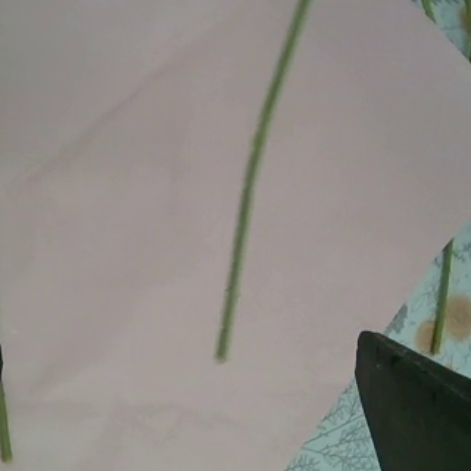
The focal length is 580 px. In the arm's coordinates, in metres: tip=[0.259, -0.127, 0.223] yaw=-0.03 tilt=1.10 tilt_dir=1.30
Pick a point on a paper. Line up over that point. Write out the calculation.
Paper: at (128, 33)
Going straight down, the gripper lands at: (28, 359)
Gap right in the picture ~ 0.054 m
Gap up in the picture ~ 0.218 m
Picture right, in the arm's axes = (cos(yaw), sin(yaw)) = (cos(-0.03), sin(-0.03)) = (1.000, -0.030)
Picture up, in the arm's axes = (-sin(yaw), cos(yaw)) = (0.030, 1.000)
Move = gap right * picture right + gap up * picture up = 0.054 * (1.000, -0.030) + 0.218 * (0.030, 1.000) = (0.061, 0.216) m
New position = tip + move = (0.259, -0.127) + (0.061, 0.216) = (0.320, 0.089) m
Length of the move = sqrt(0.061**2 + 0.216**2) = 0.224 m
Lined up before moving (within 0.02 m)? 0.224 >= 0.02, so no
